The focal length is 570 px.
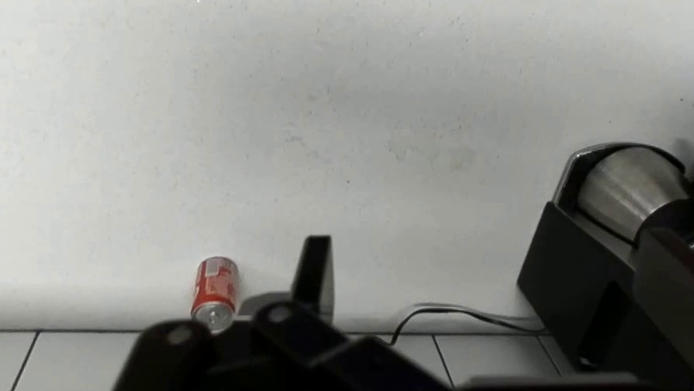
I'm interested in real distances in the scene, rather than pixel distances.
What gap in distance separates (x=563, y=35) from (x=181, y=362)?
761 millimetres

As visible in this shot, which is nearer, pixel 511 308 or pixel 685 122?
pixel 685 122

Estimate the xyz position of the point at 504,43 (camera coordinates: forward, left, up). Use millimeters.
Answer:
(738, -209, 202)

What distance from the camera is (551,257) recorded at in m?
0.856

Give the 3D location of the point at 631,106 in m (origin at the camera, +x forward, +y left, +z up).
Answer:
(0.816, -0.422, 0.132)

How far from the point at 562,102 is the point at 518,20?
0.477 ft

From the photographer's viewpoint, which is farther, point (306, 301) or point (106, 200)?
point (106, 200)

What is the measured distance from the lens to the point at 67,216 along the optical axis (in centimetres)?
76.3

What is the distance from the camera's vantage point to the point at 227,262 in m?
0.822

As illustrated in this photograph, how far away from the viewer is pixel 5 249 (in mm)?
771

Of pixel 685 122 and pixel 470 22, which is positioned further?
pixel 685 122

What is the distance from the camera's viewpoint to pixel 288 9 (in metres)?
0.677

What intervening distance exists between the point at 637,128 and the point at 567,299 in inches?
11.06

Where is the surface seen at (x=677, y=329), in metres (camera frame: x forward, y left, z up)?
(0.134, -0.081, -0.033)

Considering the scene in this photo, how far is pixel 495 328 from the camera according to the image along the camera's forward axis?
98.5cm

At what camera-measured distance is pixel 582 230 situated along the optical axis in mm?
786

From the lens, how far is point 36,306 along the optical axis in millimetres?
820

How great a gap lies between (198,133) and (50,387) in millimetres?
383

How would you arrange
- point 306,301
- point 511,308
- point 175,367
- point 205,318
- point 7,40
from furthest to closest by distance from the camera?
point 511,308
point 205,318
point 7,40
point 306,301
point 175,367

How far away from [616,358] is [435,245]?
0.980ft

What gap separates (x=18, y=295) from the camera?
0.808m

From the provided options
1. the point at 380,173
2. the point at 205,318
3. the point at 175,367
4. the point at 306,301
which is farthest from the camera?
the point at 380,173

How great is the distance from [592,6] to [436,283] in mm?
472
